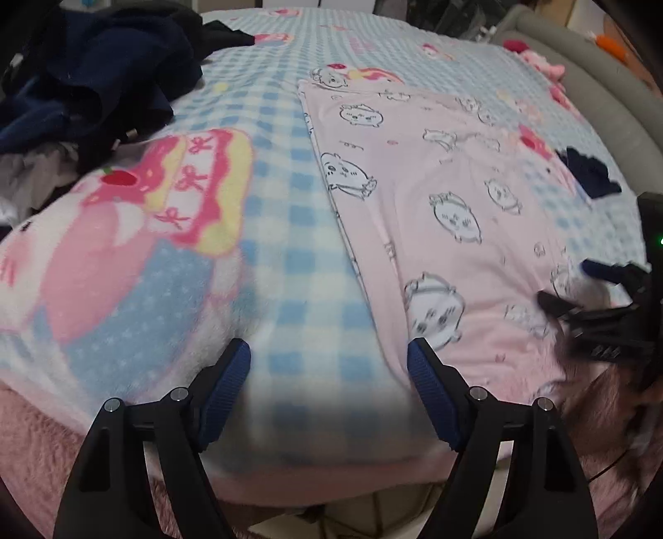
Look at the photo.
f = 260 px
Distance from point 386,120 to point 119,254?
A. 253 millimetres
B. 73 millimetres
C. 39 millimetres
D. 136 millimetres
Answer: A. 253 millimetres
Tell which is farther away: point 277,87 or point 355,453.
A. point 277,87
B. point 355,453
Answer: A. point 277,87
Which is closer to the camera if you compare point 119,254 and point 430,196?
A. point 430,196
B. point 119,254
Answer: B. point 119,254
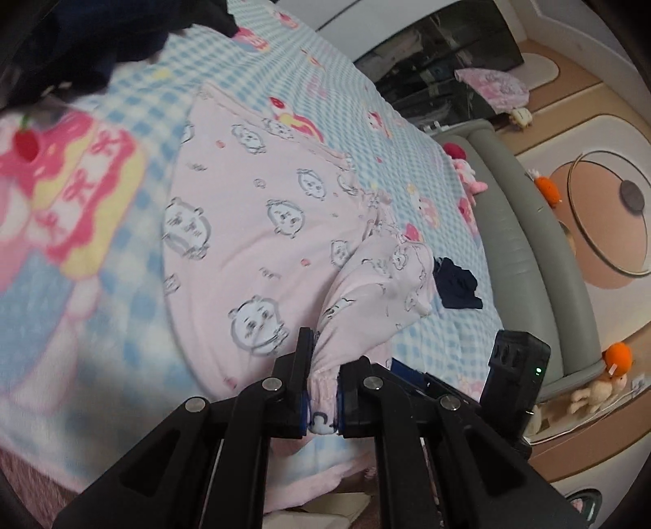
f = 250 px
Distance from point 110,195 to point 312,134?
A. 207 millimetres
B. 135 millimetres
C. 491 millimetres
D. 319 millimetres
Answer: D. 319 millimetres
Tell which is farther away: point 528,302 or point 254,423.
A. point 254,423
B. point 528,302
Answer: B. point 528,302
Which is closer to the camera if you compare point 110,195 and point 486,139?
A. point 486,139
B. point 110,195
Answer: B. point 110,195
